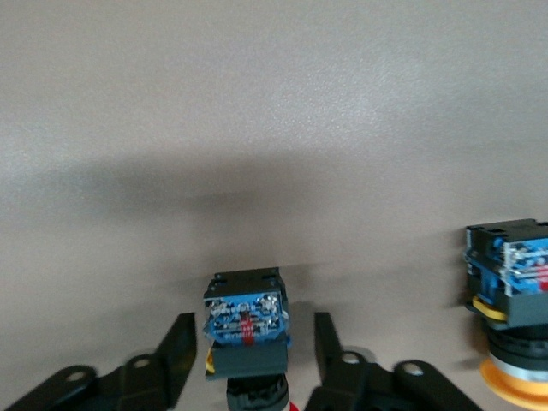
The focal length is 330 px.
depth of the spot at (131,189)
153 mm

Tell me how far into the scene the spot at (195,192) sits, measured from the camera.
153 mm

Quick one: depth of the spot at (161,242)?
157 mm

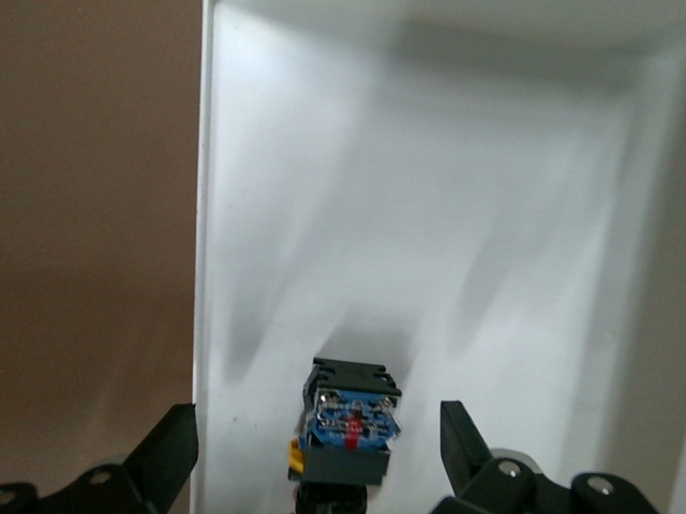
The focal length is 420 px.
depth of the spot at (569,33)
210 mm

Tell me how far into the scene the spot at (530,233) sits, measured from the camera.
236 mm

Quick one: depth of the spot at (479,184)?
230 mm

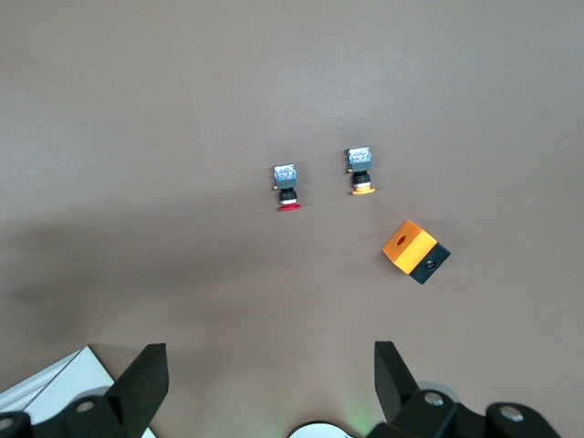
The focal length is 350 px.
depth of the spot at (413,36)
561 mm

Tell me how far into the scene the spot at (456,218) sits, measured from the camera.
631 mm

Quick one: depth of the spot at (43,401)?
537 mm

